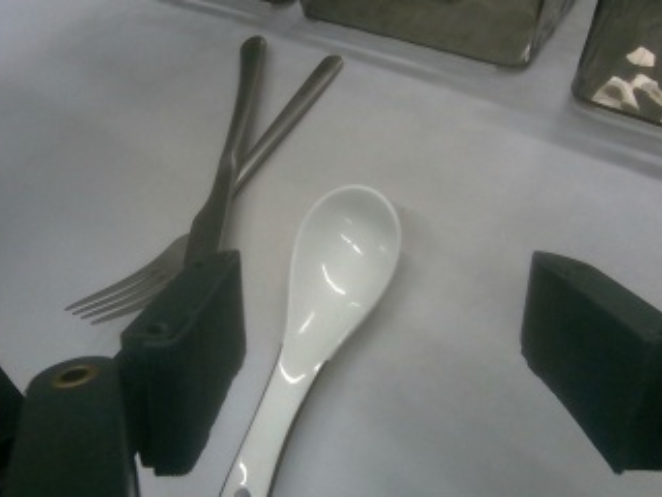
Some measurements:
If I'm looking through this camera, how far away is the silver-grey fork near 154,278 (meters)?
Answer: 0.201 m
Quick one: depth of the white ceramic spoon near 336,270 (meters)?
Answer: 0.173 m
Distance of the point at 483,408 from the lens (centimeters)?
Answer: 14.8 cm
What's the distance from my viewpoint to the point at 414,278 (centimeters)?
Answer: 17.8 cm
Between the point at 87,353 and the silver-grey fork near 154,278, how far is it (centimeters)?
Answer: 4.0 cm
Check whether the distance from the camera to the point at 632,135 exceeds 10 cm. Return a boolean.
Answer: True
